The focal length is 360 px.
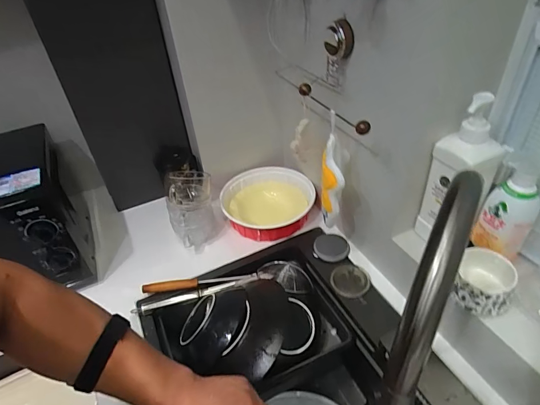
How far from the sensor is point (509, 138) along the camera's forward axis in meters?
0.593

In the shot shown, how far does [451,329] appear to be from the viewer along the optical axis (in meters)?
0.675

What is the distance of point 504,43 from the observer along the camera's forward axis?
543 mm

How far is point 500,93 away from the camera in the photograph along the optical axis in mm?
585

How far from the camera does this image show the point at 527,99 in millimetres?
551

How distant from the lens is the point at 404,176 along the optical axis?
2.171 ft

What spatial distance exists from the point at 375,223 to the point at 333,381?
0.388 meters

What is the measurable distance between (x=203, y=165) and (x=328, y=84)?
1.471ft

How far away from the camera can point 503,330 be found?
0.546 metres

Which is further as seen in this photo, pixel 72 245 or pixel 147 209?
pixel 147 209

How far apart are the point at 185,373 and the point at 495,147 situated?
53.8cm

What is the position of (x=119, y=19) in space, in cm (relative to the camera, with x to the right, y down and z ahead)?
(-31.9, -38.8, 77.1)

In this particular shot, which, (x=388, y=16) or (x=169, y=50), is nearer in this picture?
(x=388, y=16)

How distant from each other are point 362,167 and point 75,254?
617mm

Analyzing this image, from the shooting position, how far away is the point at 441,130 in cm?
58.8

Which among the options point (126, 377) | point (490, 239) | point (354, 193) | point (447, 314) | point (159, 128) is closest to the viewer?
point (126, 377)

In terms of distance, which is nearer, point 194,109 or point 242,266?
point 242,266

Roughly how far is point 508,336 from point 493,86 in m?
0.390

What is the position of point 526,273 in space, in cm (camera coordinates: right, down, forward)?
(41.2, 11.4, 58.6)

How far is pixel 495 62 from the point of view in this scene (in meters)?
0.564

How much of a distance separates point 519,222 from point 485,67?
0.247m

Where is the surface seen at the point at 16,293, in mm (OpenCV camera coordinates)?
(-251, 90, 361)

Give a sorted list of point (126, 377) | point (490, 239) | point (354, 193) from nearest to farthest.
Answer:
point (126, 377) < point (490, 239) < point (354, 193)
